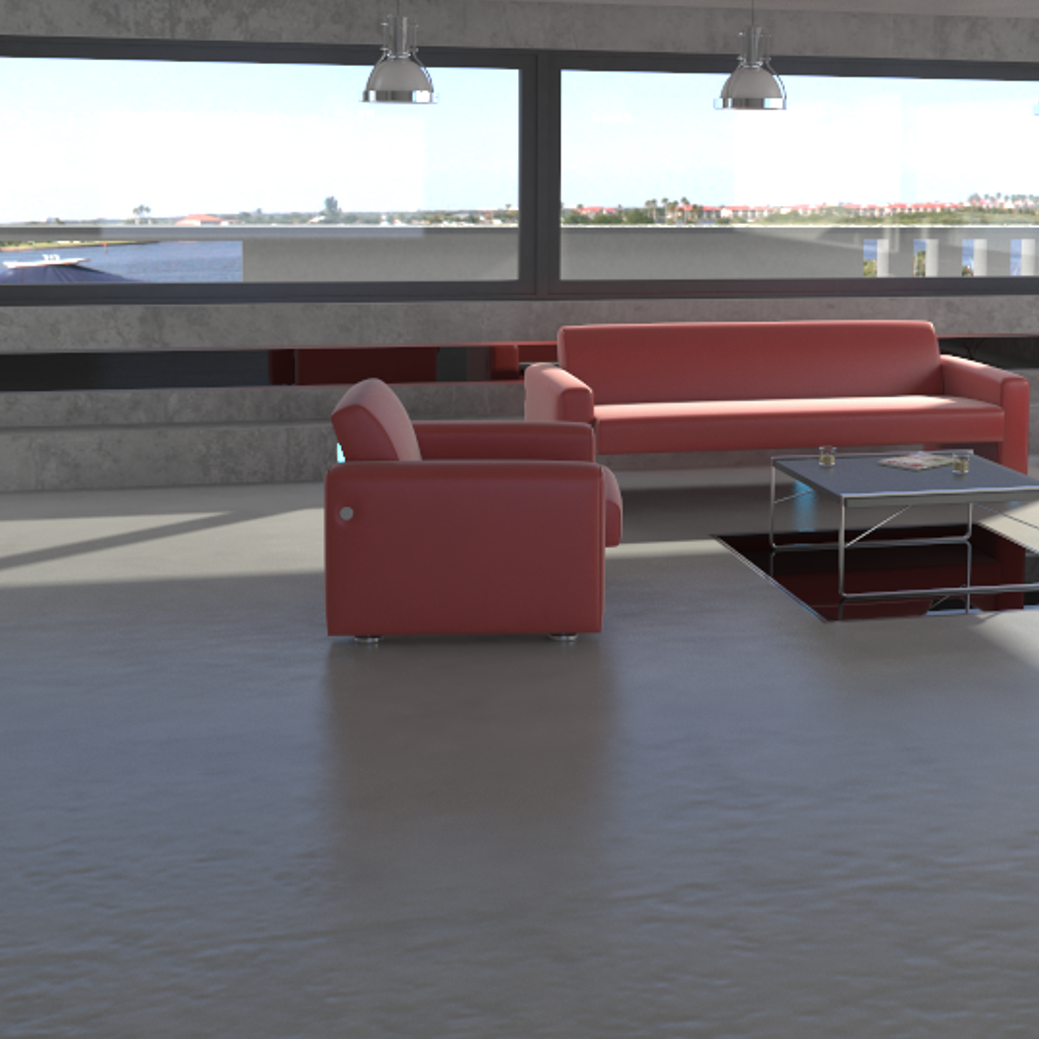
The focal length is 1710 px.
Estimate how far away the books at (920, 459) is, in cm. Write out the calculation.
Edge pixels: (879, 464), (953, 455)
Physical size ≈ 34.3 cm
Size in pixels = √((953 − 879)² + (464 − 455)²) = 75 px
Depth = focal length × physical size ÷ size in pixels = 1710 × 34.3 ÷ 75 = 782.0 cm
